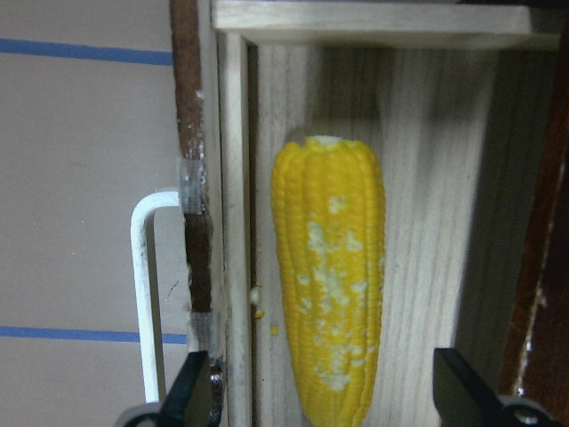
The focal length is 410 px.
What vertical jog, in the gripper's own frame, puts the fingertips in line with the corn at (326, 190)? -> up 2.6 inches
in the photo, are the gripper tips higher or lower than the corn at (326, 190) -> lower
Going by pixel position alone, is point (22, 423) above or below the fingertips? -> below
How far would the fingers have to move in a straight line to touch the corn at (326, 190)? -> approximately 2.8 inches
